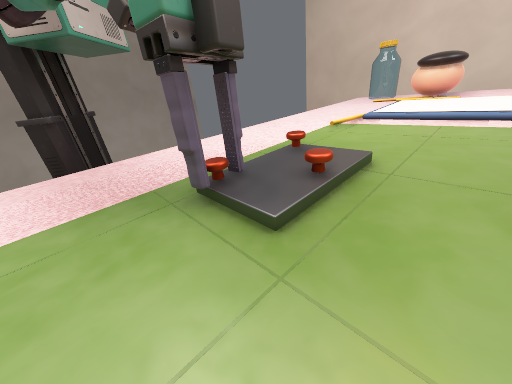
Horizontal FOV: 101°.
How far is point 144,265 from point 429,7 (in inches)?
90.91

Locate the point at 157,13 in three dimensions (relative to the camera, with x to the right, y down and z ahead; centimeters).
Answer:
(-6.5, -11.7, 13.9)

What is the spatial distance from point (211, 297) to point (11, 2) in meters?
0.425

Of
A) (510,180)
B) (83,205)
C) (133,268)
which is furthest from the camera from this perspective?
(83,205)

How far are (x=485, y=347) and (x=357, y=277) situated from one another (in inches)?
1.92

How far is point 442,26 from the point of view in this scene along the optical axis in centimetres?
148.2

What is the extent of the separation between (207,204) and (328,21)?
249.3 centimetres

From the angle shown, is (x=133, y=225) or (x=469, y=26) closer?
(x=133, y=225)

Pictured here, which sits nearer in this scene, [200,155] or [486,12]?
[200,155]

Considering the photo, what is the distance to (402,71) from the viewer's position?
172.8 centimetres

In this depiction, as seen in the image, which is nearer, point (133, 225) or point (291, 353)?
point (291, 353)

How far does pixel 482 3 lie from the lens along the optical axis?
4.353ft

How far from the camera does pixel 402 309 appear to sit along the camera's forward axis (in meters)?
0.097

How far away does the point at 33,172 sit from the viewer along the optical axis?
2.904 m

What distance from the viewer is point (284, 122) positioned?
0.670 m

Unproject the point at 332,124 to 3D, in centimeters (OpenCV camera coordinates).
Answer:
(17.7, -15.6, 48.9)

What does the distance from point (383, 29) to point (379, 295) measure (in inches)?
91.61

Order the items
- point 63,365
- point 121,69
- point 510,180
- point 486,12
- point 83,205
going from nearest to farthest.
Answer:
point 63,365, point 510,180, point 83,205, point 486,12, point 121,69

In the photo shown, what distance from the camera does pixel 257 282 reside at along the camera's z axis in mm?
119

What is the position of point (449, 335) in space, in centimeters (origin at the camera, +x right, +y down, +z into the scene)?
(7.8, 5.8, 8.5)

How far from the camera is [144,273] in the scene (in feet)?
0.445

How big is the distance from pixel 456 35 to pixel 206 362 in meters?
2.263

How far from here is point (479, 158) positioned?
236mm
